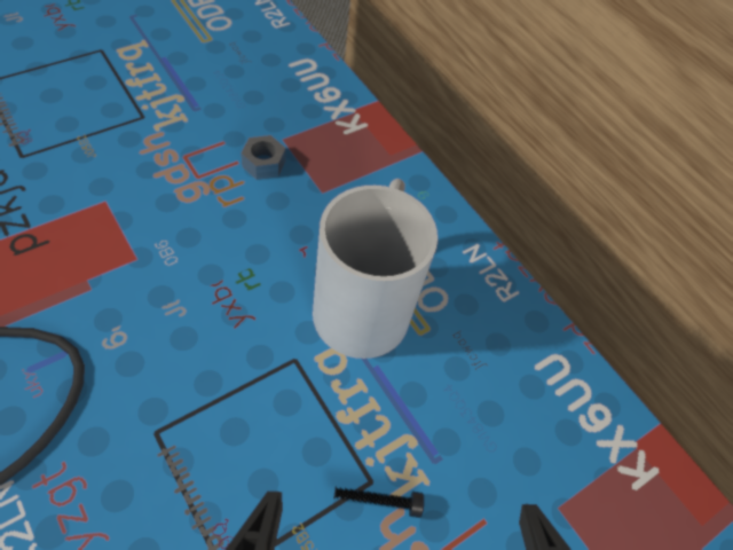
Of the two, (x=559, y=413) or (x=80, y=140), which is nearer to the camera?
(x=559, y=413)

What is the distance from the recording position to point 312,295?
47.3 cm

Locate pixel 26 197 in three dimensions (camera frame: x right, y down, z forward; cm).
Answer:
(-26.4, -6.0, 49.2)

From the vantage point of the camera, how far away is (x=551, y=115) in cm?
84.2

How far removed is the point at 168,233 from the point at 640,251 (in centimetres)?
59.5

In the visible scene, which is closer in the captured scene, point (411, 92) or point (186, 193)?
point (186, 193)

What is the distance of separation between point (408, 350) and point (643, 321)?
0.526m

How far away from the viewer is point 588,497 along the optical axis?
0.414 meters

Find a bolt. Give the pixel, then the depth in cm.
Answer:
(385, 500), 38.8 cm

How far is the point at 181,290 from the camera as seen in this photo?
463 mm

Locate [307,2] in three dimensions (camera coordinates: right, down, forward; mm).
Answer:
(-203, -936, 2178)

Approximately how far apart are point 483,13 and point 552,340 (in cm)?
56.9

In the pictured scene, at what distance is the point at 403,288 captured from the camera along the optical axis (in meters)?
0.377

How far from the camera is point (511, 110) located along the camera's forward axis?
2.966ft

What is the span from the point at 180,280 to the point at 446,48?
2.186 feet

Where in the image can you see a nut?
[263, 149]

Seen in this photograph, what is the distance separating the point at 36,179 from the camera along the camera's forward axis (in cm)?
50.2

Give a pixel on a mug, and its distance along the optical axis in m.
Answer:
[373, 248], 0.454 m

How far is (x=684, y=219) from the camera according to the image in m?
0.732

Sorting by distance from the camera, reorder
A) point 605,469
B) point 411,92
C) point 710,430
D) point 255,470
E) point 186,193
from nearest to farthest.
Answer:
point 255,470 → point 605,469 → point 186,193 → point 710,430 → point 411,92
